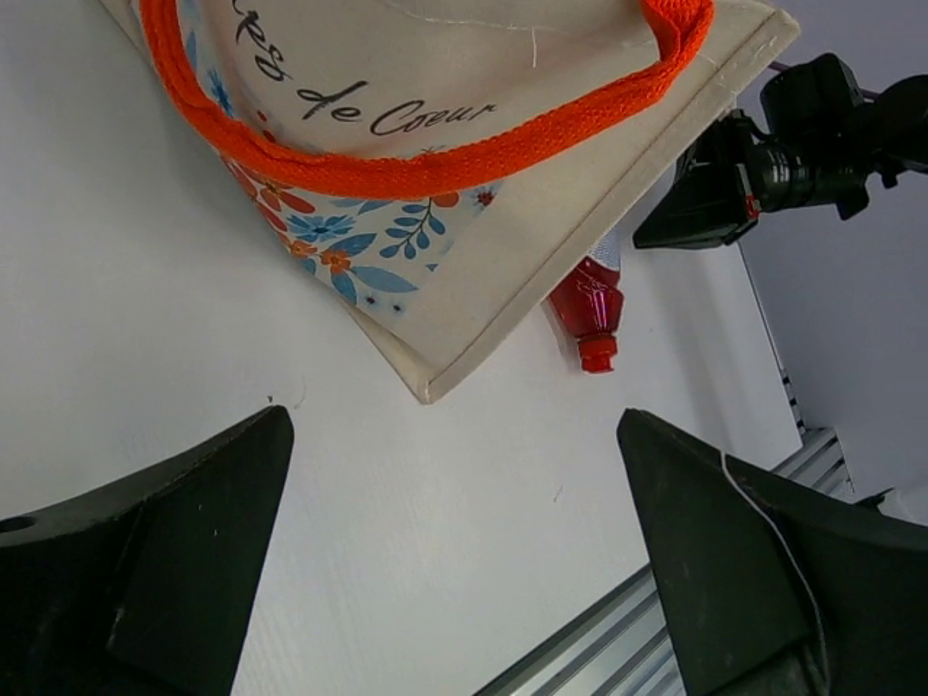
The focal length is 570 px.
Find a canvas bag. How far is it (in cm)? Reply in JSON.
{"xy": [437, 151], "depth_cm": 21.4}
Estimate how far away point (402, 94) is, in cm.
17.9
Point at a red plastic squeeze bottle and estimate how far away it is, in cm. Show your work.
Location: (587, 300)
Edges: (553, 304), (622, 299)
Size in pixels = sqrt((622 - 553)^2 + (304 - 299)^2) = 69 px
Physical size: about 5.6 cm
Depth = focal length * physical size / size in pixels = 570 * 5.6 / 69 = 46.3 cm
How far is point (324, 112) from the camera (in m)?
0.19
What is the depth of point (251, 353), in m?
0.31
